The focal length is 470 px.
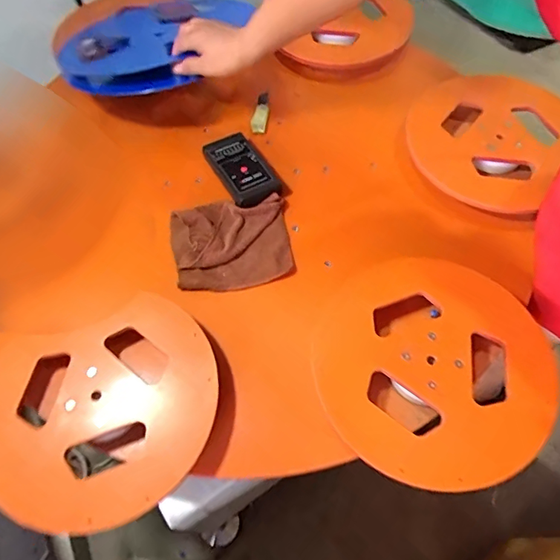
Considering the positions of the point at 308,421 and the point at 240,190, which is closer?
the point at 308,421

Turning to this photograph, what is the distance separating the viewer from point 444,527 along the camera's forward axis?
99.7 cm

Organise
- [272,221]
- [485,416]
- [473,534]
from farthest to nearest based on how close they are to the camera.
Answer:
[473,534] → [272,221] → [485,416]

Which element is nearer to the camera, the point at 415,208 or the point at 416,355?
the point at 416,355

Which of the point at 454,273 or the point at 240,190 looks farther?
the point at 240,190

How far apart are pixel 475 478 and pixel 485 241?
34.2 cm

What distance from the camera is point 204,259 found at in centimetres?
64.8

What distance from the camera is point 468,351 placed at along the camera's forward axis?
56.0 centimetres

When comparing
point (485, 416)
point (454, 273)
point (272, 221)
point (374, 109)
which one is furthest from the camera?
point (374, 109)

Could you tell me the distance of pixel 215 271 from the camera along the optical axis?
65.3 cm

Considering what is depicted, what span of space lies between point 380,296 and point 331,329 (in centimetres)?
7.7

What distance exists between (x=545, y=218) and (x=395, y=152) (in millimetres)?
253

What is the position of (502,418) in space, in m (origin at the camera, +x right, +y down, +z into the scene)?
(0.242, 0.150, 0.514)

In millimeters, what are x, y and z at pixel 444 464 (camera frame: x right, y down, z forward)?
(172, 193, 498)

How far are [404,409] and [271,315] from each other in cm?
19.9

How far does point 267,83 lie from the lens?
826 mm

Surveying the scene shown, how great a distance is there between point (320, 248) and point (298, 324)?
12.3 centimetres

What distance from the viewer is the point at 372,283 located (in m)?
0.616

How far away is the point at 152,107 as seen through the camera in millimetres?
799

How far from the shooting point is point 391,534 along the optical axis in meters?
0.995

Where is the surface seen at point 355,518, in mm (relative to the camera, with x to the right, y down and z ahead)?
(160, 507, 1007)

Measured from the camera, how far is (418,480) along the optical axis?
1.616ft

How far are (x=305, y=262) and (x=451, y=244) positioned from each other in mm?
218
